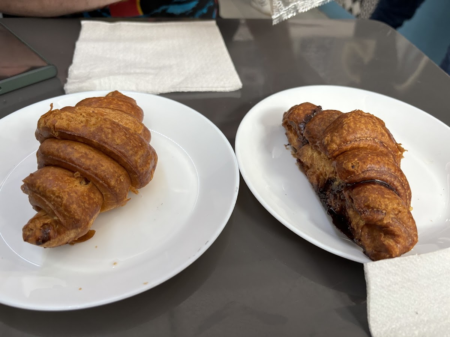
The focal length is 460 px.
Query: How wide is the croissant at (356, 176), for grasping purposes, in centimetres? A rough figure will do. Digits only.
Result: 7
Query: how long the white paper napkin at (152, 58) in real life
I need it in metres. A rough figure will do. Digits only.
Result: 0.16
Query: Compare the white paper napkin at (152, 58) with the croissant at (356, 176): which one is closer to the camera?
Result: croissant
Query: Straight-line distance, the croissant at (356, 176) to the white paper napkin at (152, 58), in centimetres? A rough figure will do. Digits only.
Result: 26
